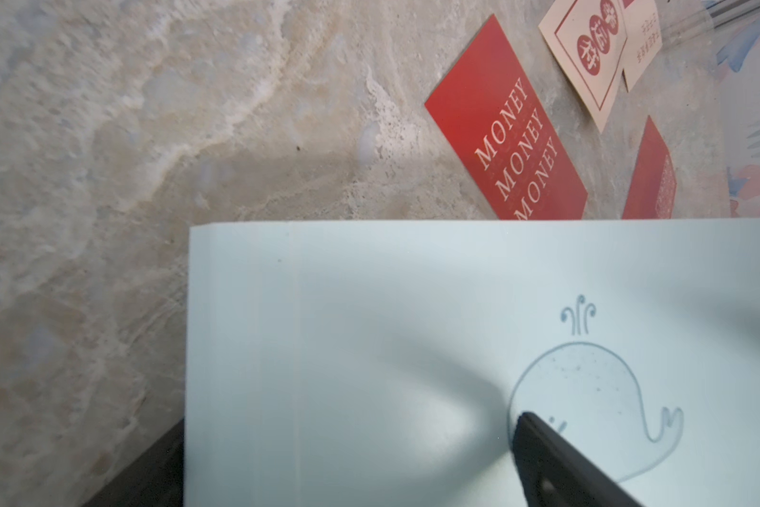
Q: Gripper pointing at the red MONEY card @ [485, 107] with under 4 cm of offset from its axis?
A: No
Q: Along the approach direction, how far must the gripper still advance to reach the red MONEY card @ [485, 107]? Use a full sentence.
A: To be level with the red MONEY card @ [485, 107], the gripper must still advance 13.3 cm.
